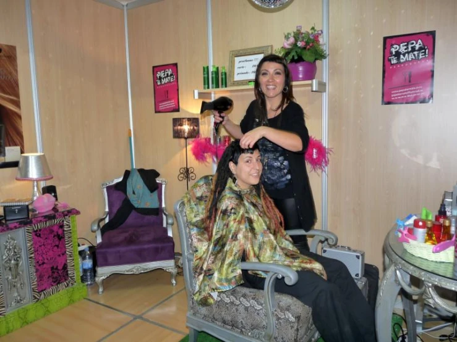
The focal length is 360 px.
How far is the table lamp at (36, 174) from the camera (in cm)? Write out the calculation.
Edges: (33, 153), (33, 200)
Actual size ≈ 35.2 cm
Size in pixels = 200 - 153 = 47 px
Distance = focal length · actual size / size in pixels = 360 · 35.2 / 47 = 269.6 cm
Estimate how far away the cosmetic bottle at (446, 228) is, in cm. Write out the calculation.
Edges: (446, 218), (446, 240)
Actual size ≈ 8.6 cm
Size in pixels = 240 - 218 = 22 px
Distance = focal length · actual size / size in pixels = 360 · 8.6 / 22 = 140.7 cm
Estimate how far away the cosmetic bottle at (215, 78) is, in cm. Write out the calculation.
Edges: (214, 65), (215, 88)
Actual size ≈ 19.6 cm
Size in pixels = √((215 - 214)² + (88 - 65)²) = 23 px
Distance = focal length · actual size / size in pixels = 360 · 19.6 / 23 = 306.8 cm
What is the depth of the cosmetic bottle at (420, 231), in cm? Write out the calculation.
Edges: (419, 218), (419, 242)
Actual size ≈ 9.4 cm
Size in pixels = 242 - 218 = 24 px
Distance = focal length · actual size / size in pixels = 360 · 9.4 / 24 = 141.0 cm
